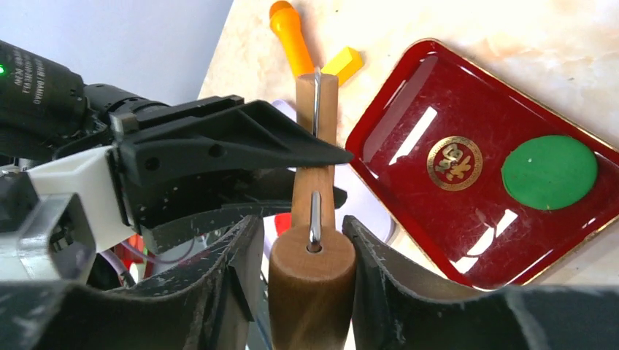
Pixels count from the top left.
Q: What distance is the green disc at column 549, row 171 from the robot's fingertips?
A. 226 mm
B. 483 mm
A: A.
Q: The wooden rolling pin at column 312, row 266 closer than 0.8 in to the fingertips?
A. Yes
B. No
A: B.
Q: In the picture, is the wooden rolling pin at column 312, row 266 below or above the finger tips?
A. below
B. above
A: A.
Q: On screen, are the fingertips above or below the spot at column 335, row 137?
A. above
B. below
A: B.
